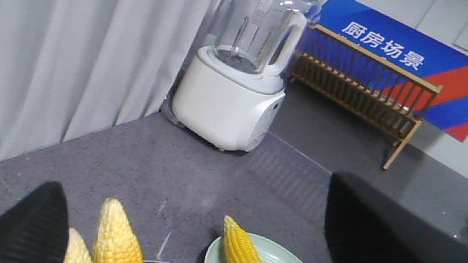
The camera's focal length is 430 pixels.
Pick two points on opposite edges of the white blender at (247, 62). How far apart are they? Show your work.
Actual size ≈ 20.8 cm
Opposite edges: (203, 40), (285, 81)
Apparent size = sqrt((285 - 203)^2 + (81 - 40)^2) = 92 px
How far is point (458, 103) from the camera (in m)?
1.26
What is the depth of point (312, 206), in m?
0.88
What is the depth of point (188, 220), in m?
0.69
